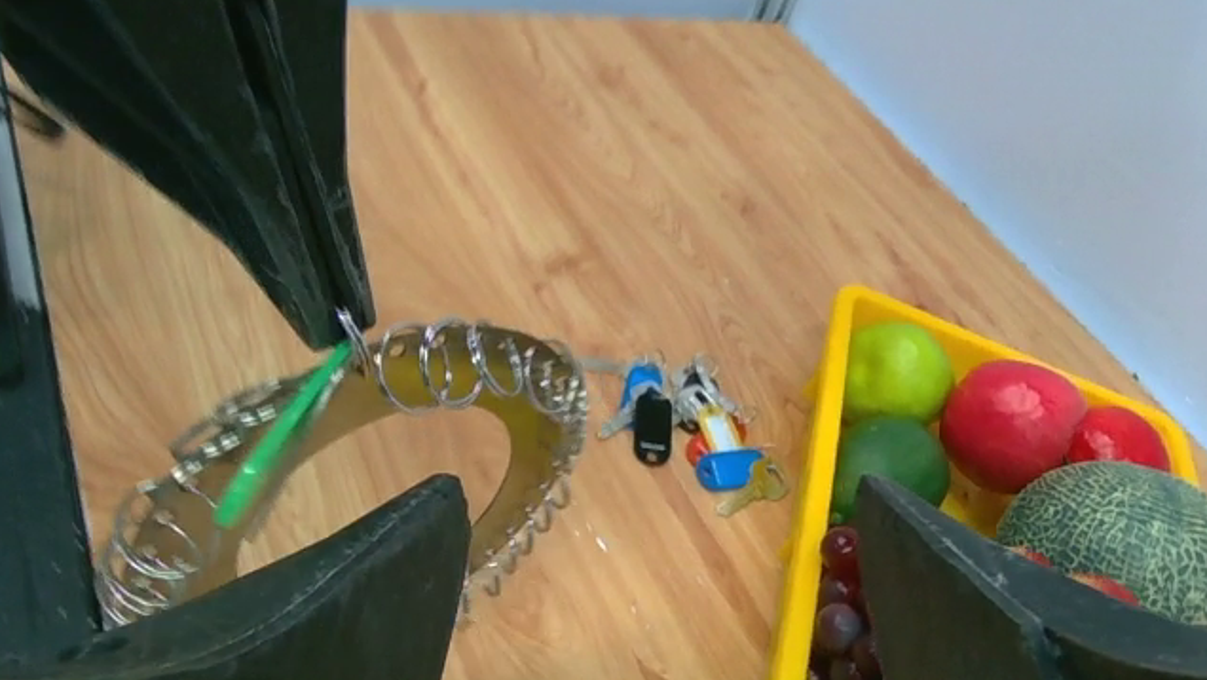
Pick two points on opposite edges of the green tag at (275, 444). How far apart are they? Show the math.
Actual size ≈ 5.1 cm
Edge pixels: (217, 527), (347, 344)
Apparent size = sqrt((347 - 217)^2 + (527 - 344)^2) = 224 px
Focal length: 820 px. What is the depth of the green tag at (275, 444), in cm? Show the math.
Depth = focal length * actual size / apparent size = 820 * 5.1 / 224 = 18.7 cm
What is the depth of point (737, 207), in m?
0.65
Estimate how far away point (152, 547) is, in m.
0.18
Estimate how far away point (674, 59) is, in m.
0.78
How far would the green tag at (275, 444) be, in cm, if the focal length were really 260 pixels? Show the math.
Depth = focal length * actual size / apparent size = 260 * 5.1 / 224 = 5.9 cm
